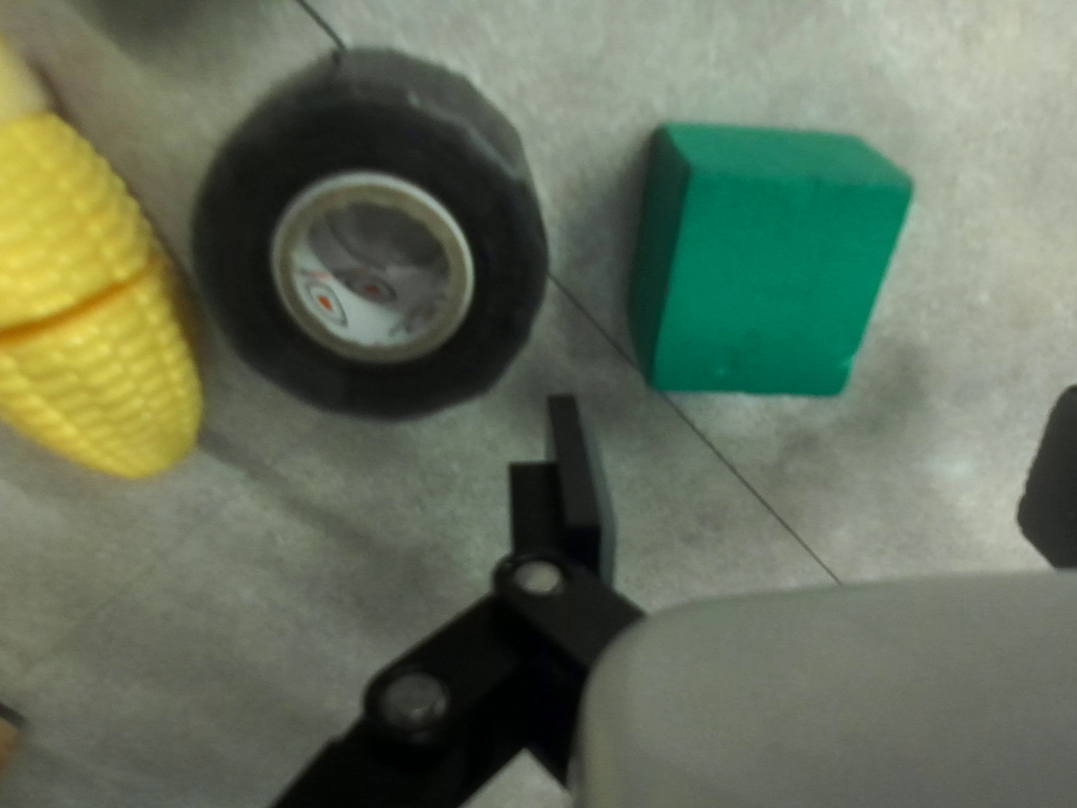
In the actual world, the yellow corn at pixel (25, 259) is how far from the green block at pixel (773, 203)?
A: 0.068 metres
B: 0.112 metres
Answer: B
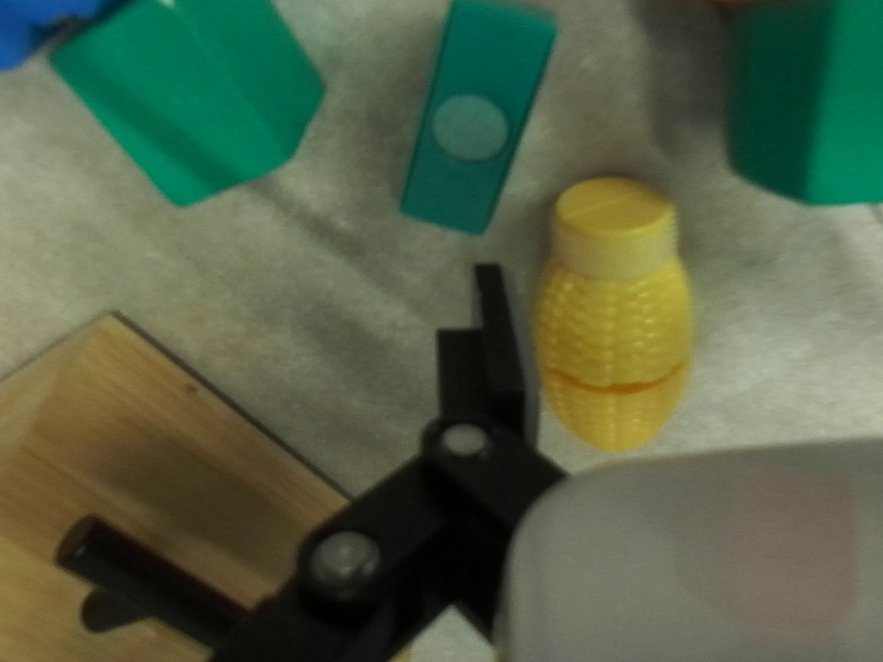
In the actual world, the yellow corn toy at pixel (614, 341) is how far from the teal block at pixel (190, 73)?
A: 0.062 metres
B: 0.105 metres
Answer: B
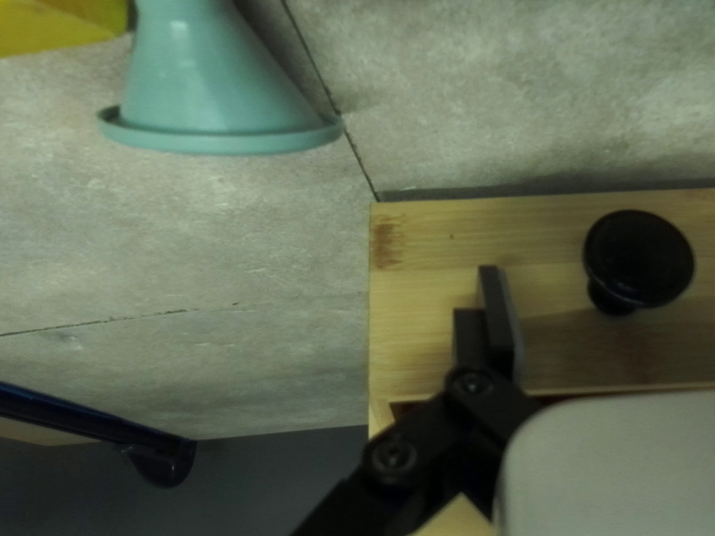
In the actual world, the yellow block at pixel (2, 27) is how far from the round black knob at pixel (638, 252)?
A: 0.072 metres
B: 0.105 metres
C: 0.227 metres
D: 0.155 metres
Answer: D
